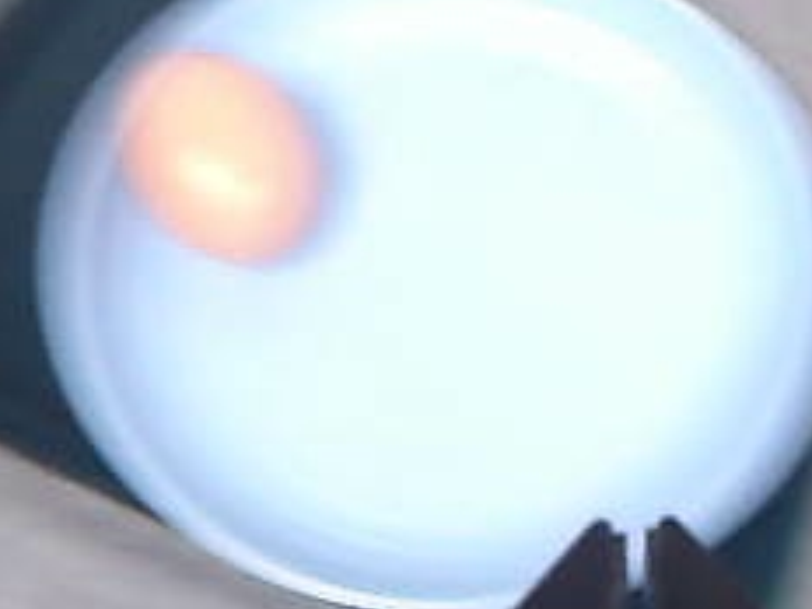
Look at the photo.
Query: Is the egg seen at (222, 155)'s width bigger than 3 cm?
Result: Yes
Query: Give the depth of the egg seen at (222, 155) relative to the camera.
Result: Roughly 39.9 cm
